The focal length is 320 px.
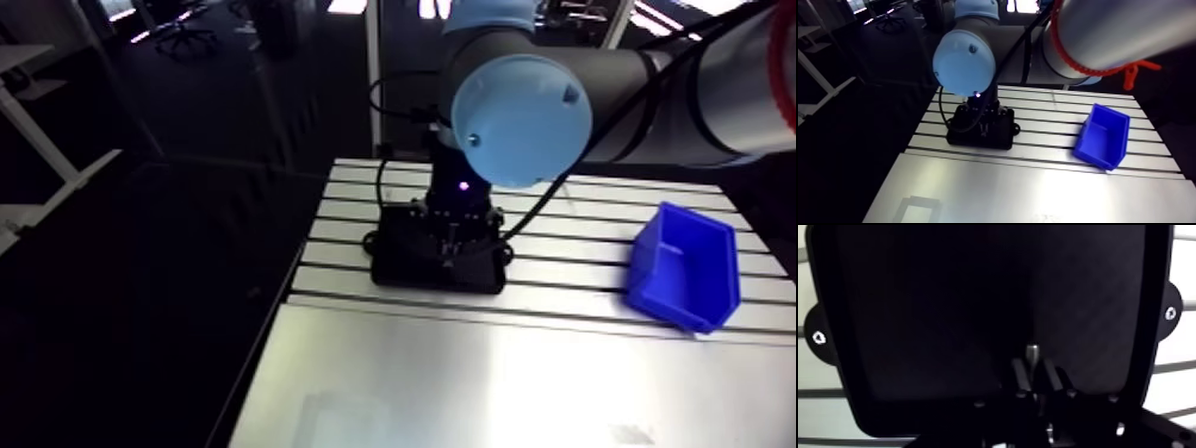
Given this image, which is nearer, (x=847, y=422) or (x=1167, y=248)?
(x=1167, y=248)

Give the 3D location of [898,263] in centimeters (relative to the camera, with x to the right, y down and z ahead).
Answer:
(-5.0, -3.8, 15.6)

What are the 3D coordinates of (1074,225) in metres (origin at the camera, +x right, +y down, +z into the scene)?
(0.042, -0.059, 0.160)

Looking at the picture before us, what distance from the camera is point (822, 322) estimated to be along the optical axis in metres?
0.17

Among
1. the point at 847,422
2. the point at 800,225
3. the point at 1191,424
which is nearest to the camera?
the point at 800,225

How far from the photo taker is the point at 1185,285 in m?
0.19

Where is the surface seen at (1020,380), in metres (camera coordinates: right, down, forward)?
(0.012, 0.021, 0.155)

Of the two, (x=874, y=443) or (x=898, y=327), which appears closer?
(x=898, y=327)

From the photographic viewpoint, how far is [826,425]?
0.712ft

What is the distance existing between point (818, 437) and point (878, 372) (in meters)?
0.10

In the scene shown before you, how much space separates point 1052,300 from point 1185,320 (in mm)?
107

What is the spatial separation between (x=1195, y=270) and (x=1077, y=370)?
0.11 m

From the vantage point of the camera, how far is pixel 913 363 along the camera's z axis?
0.627ft

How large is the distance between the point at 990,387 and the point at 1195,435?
0.13 metres

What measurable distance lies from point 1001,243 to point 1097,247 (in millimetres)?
55

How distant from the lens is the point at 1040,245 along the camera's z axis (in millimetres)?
163

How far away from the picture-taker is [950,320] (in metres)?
0.18

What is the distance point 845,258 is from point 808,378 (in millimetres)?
101

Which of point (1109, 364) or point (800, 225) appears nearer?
point (800, 225)

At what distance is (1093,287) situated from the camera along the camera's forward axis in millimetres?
177

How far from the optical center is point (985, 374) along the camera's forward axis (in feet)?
0.65

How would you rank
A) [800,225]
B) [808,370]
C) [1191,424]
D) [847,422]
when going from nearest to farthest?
[800,225]
[808,370]
[847,422]
[1191,424]

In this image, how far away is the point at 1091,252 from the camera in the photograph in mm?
168
